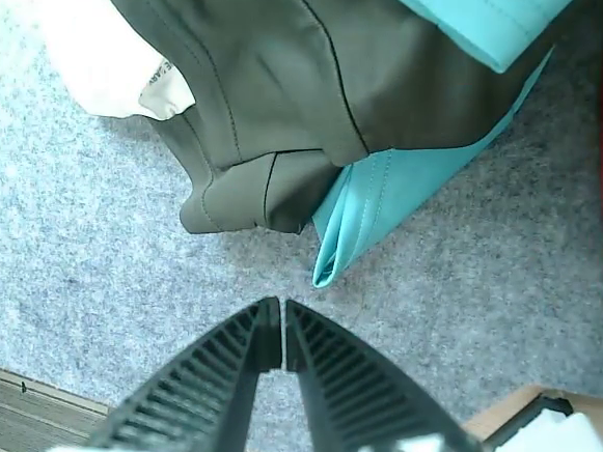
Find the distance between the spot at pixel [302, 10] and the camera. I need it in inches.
6.0 in
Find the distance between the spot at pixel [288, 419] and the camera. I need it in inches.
10.2 in
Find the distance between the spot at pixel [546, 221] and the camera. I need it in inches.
8.1 in
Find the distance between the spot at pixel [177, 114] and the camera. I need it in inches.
9.3 in
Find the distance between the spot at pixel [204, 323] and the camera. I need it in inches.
10.2 in
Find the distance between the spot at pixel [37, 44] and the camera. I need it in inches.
10.2 in
